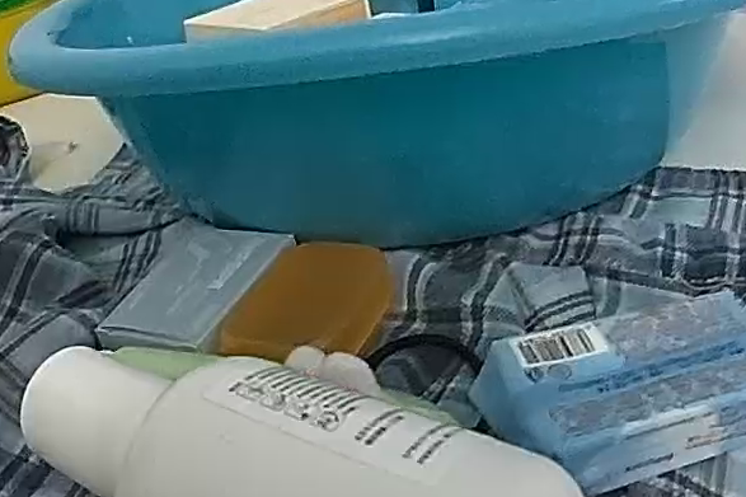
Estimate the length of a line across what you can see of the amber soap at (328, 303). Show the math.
Real size ≈ 4.8 cm
Opposite edges: (238, 303), (393, 303)
Apparent size = 393 - 238 = 155 px
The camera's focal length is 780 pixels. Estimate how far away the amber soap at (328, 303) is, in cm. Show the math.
Depth = focal length × real size / apparent size = 780 × 4.8 / 155 = 24.2 cm
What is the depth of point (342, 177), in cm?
24.2
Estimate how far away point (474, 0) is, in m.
0.44
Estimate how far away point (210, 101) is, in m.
0.23
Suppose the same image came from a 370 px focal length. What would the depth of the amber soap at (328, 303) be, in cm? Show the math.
Depth = focal length × real size / apparent size = 370 × 4.8 / 155 = 11.5 cm
